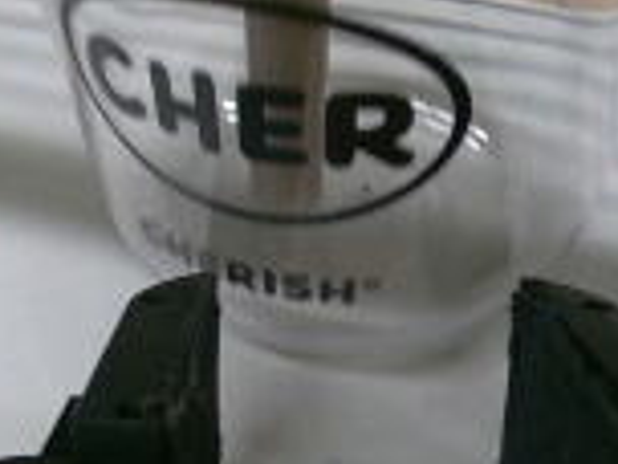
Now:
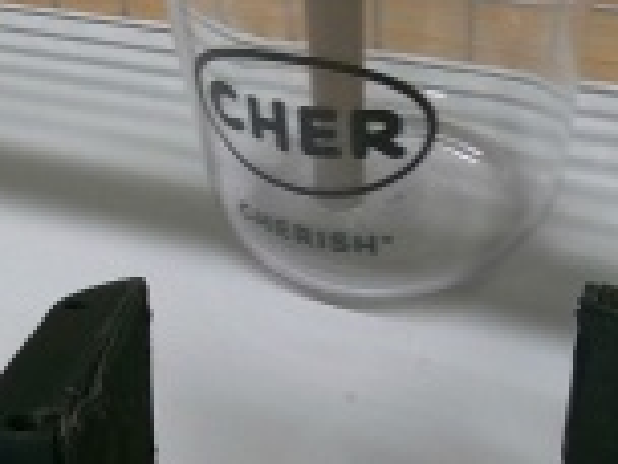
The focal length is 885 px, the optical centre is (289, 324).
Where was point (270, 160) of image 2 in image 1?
[189, 165]
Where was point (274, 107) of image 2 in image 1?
[195, 84]
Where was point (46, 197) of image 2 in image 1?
out of view
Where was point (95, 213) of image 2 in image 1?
out of view
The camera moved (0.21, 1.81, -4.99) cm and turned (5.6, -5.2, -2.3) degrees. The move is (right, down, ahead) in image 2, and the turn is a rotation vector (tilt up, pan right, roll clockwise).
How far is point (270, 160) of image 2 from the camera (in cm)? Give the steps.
Same point in image 1: (189, 165)
Lens distortion: small
With the camera's turn undone = (189, 165) rotated by (-5.6, 5.2, 2.3) degrees = (275, 252)
Shift in y = 252 - 160 = 92 px
Pixels from centre = 252 - 324 = -72 px
Depth = (focal length · move down - pixels from centre · move ahead) / shift = (885 · 1.81 - (-72) · (-4.99)) / 92 = (1601.85 - 359.28) / 92 = 1242.57 / 92 = 13.5 cm
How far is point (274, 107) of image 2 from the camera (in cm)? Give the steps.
Same point in image 1: (195, 84)
Lens distortion: small
With the camera's turn undone = (195, 84) rotated by (-5.6, 5.2, 2.3) degrees = (285, 174)
Shift in y = 174 - 107 = 67 px
Pixels from centre = 174 - 324 = -150 px
Depth = (focal length · move down - pixels from centre · move ahead) / shift = (885 · 1.81 - (-150) · (-4.99)) / 67 = (1601.85 - 748.5) / 67 = 853.35 / 67 = 12.7 cm
